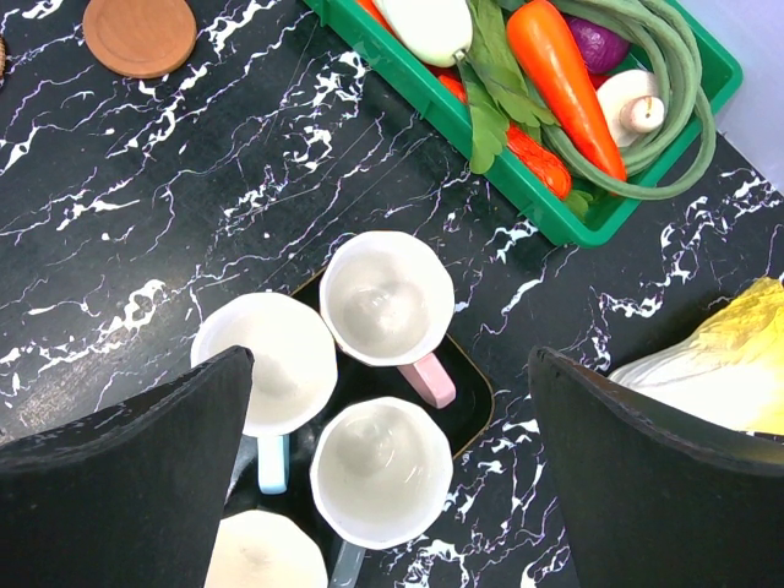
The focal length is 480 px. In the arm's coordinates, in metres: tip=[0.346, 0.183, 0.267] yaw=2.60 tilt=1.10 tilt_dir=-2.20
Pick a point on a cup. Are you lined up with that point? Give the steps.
Cup: at (385, 290)
Going straight down, the gripper lands at: (344, 389)
Offset right in the image ≈ 0.022 m
Offset up in the image ≈ 0.065 m
Image right, in the arm's axes = (cos(yaw), sin(yaw)) = (cos(2.60), sin(2.60)) = (-0.857, 0.516)
Image up, in the arm's axes = (-sin(yaw), cos(yaw)) = (-0.516, -0.857)
Move = offset right * image right + offset up * image up = 0.022 * (-0.857, 0.516) + 0.065 * (-0.516, -0.857) = (-0.052, -0.044) m
Goal = tip + move = (0.346, 0.183) + (-0.052, -0.044) = (0.294, 0.139) m
Length of the move = sqrt((-0.052)^2 + (-0.044)^2) = 0.068 m
Lined up (within 0.02 m)? 0.068 >= 0.02, so no
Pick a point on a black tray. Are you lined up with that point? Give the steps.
Black tray: at (463, 419)
Going straight down, the gripper lands at: (344, 389)
Offset right in the image ≈ 0.099 m
Offset up in the image ≈ -0.025 m
Image right, in the arm's axes = (cos(yaw), sin(yaw)) = (cos(2.60), sin(2.60)) = (-0.857, 0.516)
Image up, in the arm's axes = (-sin(yaw), cos(yaw)) = (-0.516, -0.857)
Move = offset right * image right + offset up * image up = 0.099 * (-0.857, 0.516) + (-0.025) * (-0.516, -0.857) = (-0.072, 0.073) m
Goal = tip + move = (0.346, 0.183) + (-0.072, 0.073) = (0.274, 0.256) m
Length of the move = sqrt((-0.072)^2 + 0.073^2) = 0.103 m
Lined up (within 0.02 m)? 0.103 >= 0.02, so no
